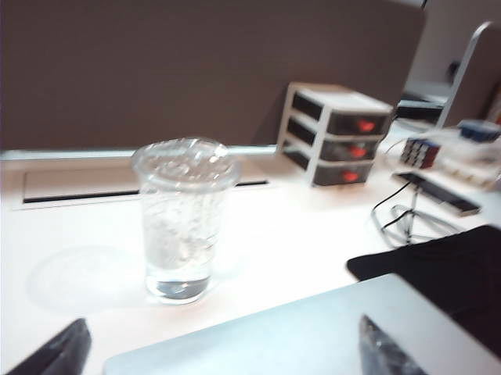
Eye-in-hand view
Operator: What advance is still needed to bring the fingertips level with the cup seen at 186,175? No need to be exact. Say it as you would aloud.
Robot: Twenty centimetres
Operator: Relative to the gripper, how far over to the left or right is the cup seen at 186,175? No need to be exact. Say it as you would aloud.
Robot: Left: five centimetres
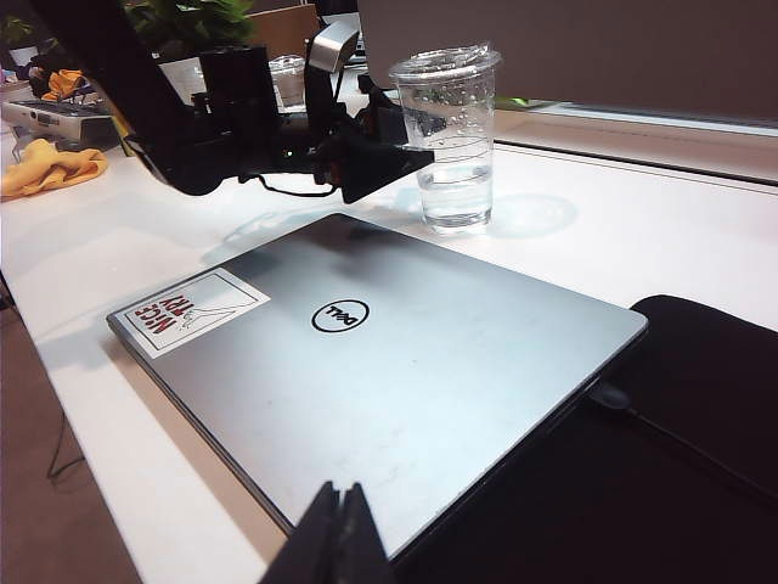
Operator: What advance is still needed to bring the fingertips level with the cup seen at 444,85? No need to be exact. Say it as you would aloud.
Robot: Forty centimetres
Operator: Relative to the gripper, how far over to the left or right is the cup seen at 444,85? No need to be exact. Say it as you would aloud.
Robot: Right: four centimetres
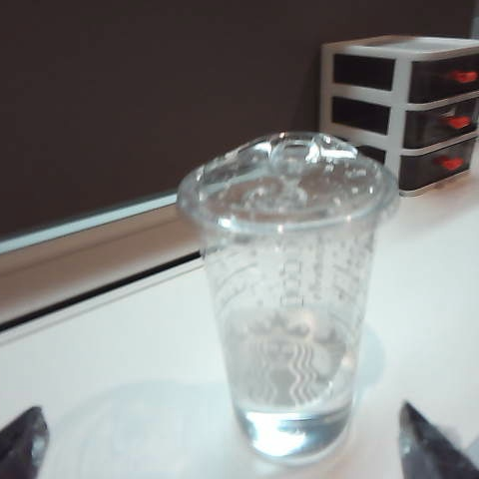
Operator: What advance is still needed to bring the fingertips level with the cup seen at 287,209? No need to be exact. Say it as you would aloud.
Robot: Nine centimetres
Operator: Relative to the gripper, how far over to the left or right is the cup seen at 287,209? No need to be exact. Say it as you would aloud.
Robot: Right: two centimetres
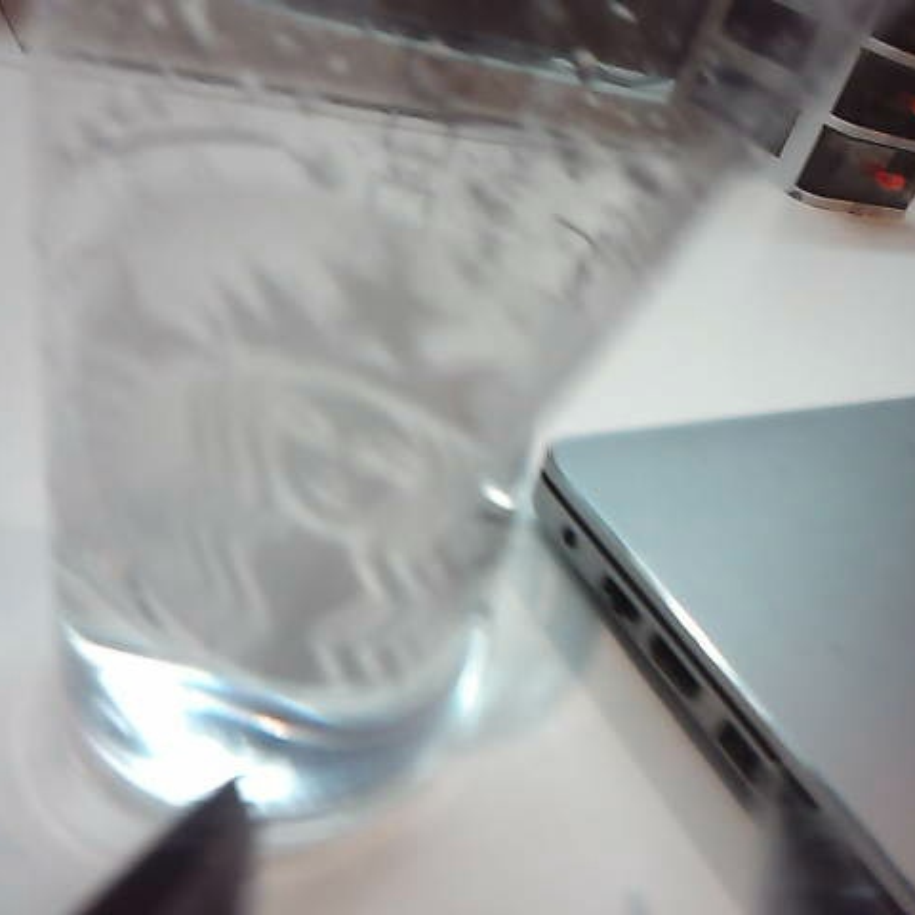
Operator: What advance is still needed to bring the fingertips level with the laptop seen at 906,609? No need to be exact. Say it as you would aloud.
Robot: Ten centimetres
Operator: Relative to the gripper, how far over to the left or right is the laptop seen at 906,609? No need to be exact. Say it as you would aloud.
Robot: Right: eight centimetres
